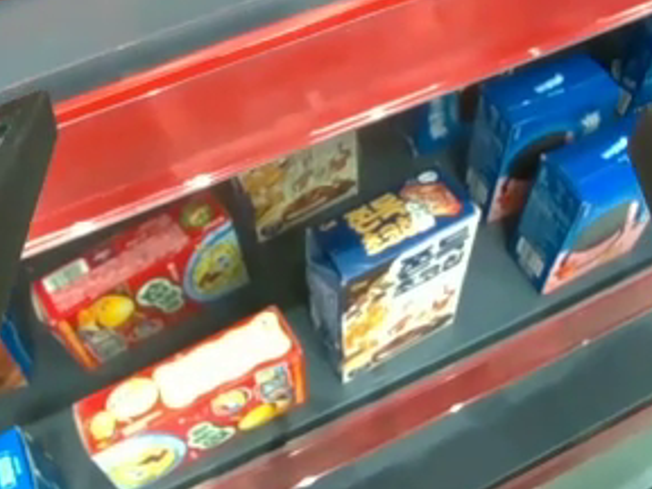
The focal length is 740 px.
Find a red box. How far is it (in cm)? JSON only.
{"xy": [225, 385], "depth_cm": 45.4}
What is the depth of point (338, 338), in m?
0.48
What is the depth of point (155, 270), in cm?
51.0
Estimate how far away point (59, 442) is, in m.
0.50
